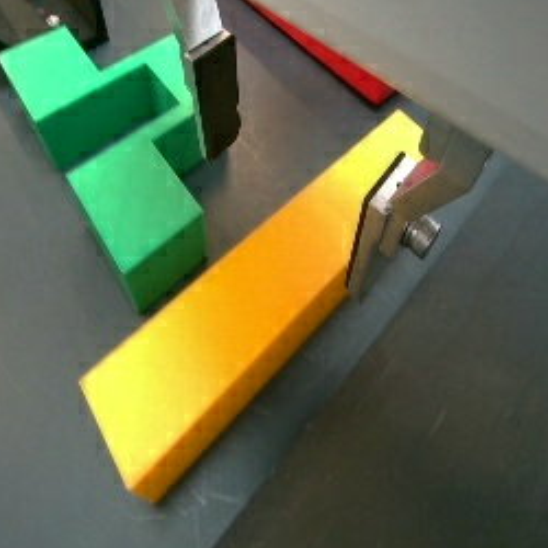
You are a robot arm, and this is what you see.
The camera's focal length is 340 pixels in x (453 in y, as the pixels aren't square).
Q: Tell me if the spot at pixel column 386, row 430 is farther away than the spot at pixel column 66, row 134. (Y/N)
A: N
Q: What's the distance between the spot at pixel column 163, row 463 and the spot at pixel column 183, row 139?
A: They're about 5.6 in apart.
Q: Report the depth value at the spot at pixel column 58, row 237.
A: Roughly 7.7 in.
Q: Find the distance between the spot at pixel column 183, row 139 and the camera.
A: Estimated at 8.1 in.
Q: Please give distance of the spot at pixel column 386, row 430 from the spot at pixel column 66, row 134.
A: They're about 8.5 in apart.
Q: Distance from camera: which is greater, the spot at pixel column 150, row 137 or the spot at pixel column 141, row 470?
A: The more distant is the spot at pixel column 150, row 137.
